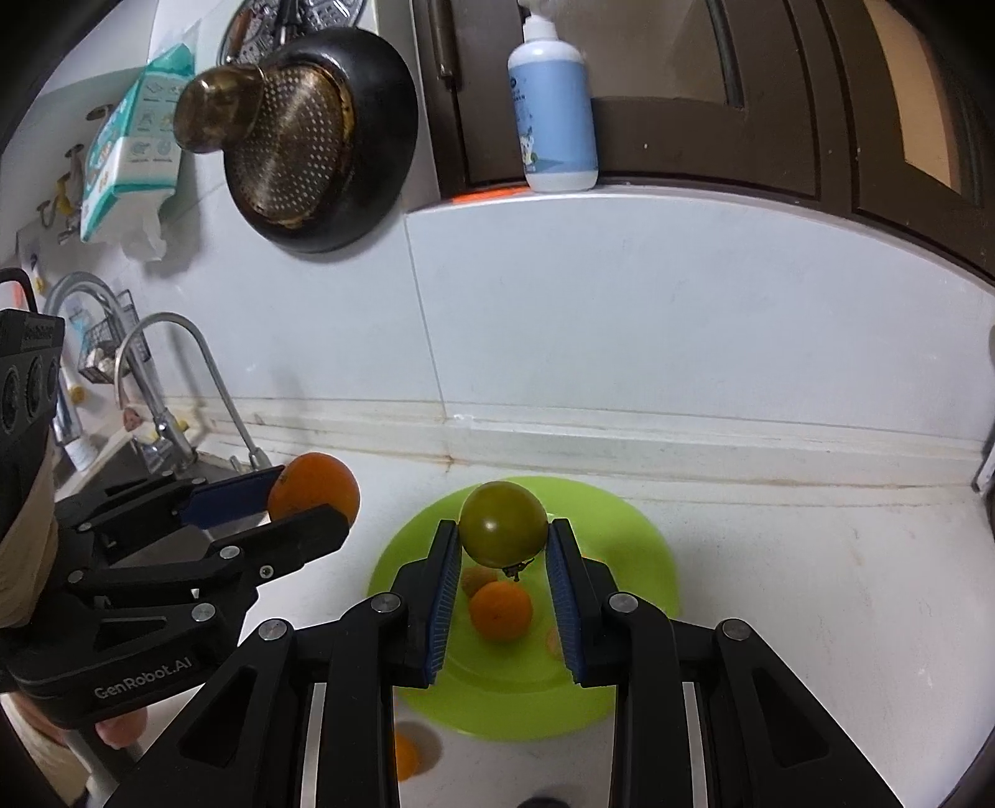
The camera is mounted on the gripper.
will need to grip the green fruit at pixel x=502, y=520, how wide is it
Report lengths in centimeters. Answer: 2.6 centimeters wide.
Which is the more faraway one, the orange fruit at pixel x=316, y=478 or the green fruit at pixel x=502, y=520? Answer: That would be the orange fruit.
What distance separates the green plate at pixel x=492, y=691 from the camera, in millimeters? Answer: It's about 191 millimeters away.
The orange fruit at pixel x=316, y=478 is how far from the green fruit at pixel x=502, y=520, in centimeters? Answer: Somewhere around 8.0 centimeters.
